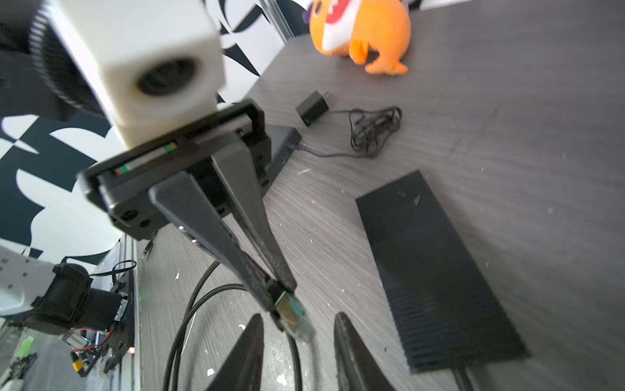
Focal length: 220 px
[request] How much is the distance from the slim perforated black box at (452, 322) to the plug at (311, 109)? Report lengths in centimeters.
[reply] About 33 centimetres.
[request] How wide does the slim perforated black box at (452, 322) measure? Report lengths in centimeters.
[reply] About 6 centimetres.
